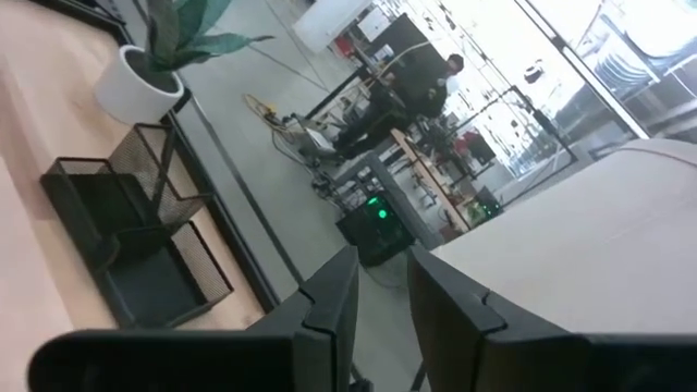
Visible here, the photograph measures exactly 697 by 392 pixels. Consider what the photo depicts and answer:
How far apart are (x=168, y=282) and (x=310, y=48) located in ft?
15.041

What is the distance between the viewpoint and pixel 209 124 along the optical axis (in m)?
2.355

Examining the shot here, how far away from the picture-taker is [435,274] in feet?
0.273

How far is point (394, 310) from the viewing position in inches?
113.48

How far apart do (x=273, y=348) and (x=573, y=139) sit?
393.1 centimetres

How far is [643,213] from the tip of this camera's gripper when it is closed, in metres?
0.203

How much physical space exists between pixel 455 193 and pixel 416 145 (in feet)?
1.887

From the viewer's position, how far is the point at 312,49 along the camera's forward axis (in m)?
4.521

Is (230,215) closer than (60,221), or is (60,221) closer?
(60,221)

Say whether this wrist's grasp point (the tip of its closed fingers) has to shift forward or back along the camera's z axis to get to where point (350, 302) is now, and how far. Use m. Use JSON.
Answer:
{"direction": "back", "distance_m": 0.033}

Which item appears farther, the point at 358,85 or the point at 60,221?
the point at 358,85

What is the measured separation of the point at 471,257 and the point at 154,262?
13.95 inches

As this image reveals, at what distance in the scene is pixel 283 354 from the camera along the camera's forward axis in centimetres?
3.5

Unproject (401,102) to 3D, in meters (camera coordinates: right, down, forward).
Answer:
(0.447, -0.821, 3.066)

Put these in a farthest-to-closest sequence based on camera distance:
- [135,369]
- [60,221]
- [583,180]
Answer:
[60,221] → [583,180] → [135,369]

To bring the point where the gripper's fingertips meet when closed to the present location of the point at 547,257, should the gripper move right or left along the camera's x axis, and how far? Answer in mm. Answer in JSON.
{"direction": "right", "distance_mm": 122}

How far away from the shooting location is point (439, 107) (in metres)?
3.231

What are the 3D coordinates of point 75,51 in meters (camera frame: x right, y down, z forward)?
(-0.409, -0.217, 0.521)

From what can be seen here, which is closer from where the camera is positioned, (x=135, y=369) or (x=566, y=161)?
(x=135, y=369)

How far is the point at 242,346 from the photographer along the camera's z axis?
0.035 meters

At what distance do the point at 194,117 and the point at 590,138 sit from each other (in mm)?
3392

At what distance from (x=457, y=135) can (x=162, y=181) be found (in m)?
3.507

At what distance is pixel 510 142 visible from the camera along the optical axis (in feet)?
11.357

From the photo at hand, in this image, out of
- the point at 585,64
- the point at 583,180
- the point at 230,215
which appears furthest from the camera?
the point at 585,64

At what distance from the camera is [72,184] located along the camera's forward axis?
348 mm

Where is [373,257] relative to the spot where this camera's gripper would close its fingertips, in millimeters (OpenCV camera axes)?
(178, 472, 2780)

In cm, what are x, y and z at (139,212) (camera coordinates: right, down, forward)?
(-24.1, 1.8, 40.3)
